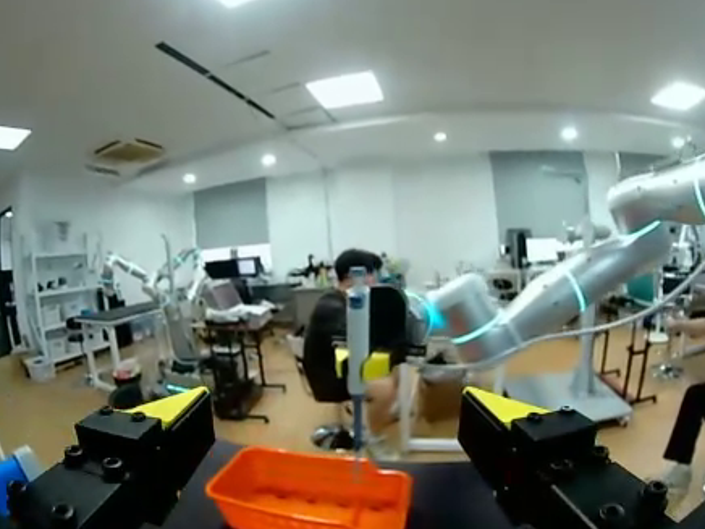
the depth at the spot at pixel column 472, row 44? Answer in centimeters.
208.8 cm
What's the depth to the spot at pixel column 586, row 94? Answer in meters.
2.660 m
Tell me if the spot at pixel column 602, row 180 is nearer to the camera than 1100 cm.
yes
